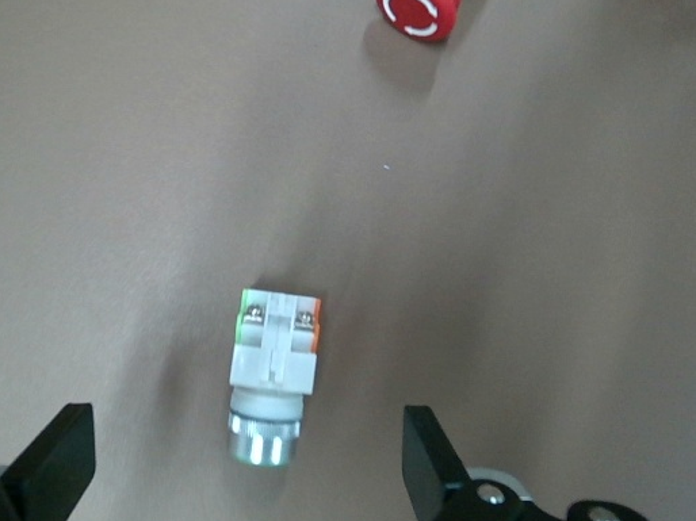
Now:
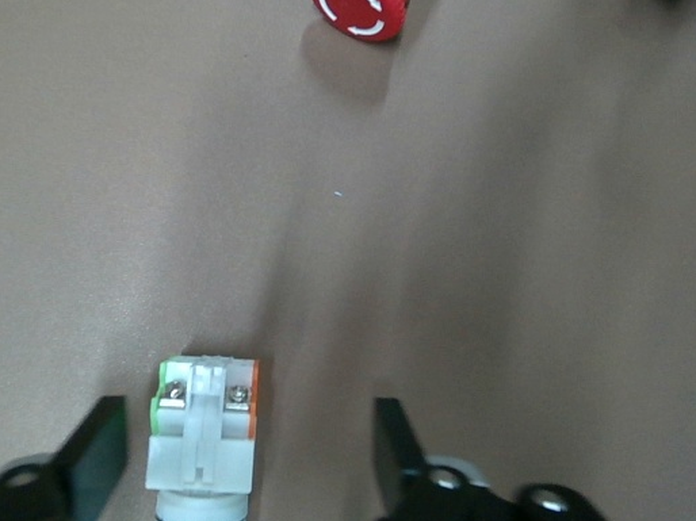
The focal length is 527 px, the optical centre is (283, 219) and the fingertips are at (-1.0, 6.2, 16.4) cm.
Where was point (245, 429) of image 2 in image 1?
[309, 344]
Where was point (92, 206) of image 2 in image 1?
[182, 163]
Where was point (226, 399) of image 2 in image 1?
[296, 321]
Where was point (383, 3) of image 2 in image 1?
[439, 10]
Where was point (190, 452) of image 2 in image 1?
[266, 359]
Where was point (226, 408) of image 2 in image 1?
[296, 327]
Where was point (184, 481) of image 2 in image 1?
[260, 380]
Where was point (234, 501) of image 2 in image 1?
[294, 402]
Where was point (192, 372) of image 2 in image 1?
[270, 297]
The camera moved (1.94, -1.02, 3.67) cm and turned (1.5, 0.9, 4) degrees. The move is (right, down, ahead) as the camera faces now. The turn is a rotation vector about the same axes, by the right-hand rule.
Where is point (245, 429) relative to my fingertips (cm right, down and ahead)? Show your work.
In image 1: (309, 344)
Lens distortion: small
Without the rotation = (309, 344) rotated by (-1.5, -0.9, -4) degrees = (310, 357)
Disparity in y = 357 - 429 = -72 px
Pixels from centre = 357 - 219 = 138 px
Depth = (focal length * move down - pixels from centre * move ahead) / disparity = (527 * (-1.02) - 138 * 3.67) / (-72) = (-537.54 - 506.46) / (-72) = -1044 / (-72) = 14.5 cm
Right of the camera = (x - centre x) * depth / focal length = (245 - 283) * 14.5 / 527 = -1.0 cm
Down from the camera = (y - centre y) * depth / focal length = (429 - 219) * 14.5 / 527 = 5.8 cm
Offset = (right, down, depth) - fingertips = (-1.0, 5.8, 14.5) - (-1.0, 6.2, 16.4) = (0.0, -0.4, -1.9) cm
Would the fingertips close on that exact spot? yes
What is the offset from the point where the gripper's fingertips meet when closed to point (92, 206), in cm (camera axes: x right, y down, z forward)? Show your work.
In image 1: (182, 163)
Lens distortion: small
Without the rotation = (182, 163) rotated by (-1.5, -0.9, -4) degrees = (170, 184)
Disparity in x = 170 - 92 = 78 px
Pixels from centre = 170 - 283 = -113 px
Depth = (focal length * move right - pixels from centre * move ahead) / disparity = (527 * 1.94 - (-113) * 3.67) / 78 = (1022.38 - (-414.71)) / 78 = 1437.09 / 78 = 18.4 cm
Right of the camera = (x - centre x) * depth / focal length = (92 - 283) * 18.4 / 527 = -6.7 cm
Down from the camera = (y - centre y) * depth / focal length = (206 - 219) * 18.4 / 527 = -0.5 cm
Offset = (right, down, depth) - fingertips = (-6.7, -0.5, 18.4) - (-1.0, 6.2, 16.4) = (-5.7, -6.7, 2.0) cm
Would the fingertips close on that exact spot? no
